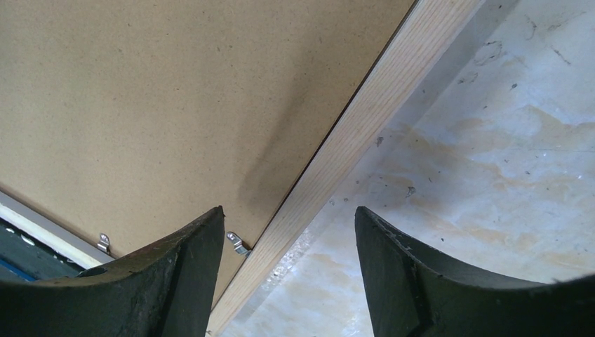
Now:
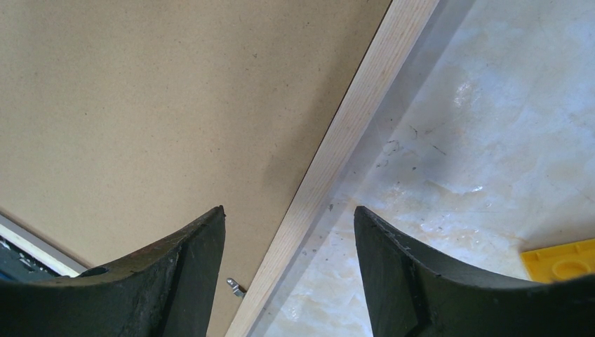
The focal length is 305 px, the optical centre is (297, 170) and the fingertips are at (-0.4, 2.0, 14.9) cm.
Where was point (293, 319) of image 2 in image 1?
[305, 281]
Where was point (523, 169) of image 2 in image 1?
out of view
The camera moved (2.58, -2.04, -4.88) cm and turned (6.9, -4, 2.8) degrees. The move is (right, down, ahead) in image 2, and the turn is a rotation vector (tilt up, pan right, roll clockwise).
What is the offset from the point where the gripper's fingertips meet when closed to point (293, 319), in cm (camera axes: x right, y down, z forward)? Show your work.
Same point in image 1: (305, 281)
Lens distortion: small
Without the rotation = (305, 281) rotated by (-6.9, 4, -2.8) degrees = (334, 324)
Parallax in x = 334 - 293 = 41 px
Pixels from centre = 334 - 297 = 37 px
Depth = (focal length · move right - pixels from centre · move ahead) / parallax = (305 · 2.58 - 37 · (-4.88)) / 41 = (786.9 - (-180.56)) / 41 = 967.46 / 41 = 23.6 cm
Right of the camera = (x - centre x) · depth / focal length = (293 - 297) · 23.6 / 305 = -0.3 cm
Down from the camera = (y - centre y) · depth / focal length = (319 - 170) · 23.6 / 305 = 11.5 cm
From the fingertips = (right, down, depth) - fingertips = (-0.3, 11.5, 23.6) - (-0.4, 2.0, 14.9) = (0.1, 9.5, 8.7) cm
Is that point where the fingertips would close? no
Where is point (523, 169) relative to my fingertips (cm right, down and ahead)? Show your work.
Same point in image 1: out of view, so can't triangulate
Estimated depth ≈ 14.1 cm
Right of the camera ≈ 10.6 cm
Down from the camera ≈ -0.1 cm
From the fingertips = (right, down, depth) - fingertips = (10.6, -0.1, 14.1) - (-0.4, 2.0, 14.9) = (11.0, -2.1, -0.8) cm
Is that point where the fingertips would close? no
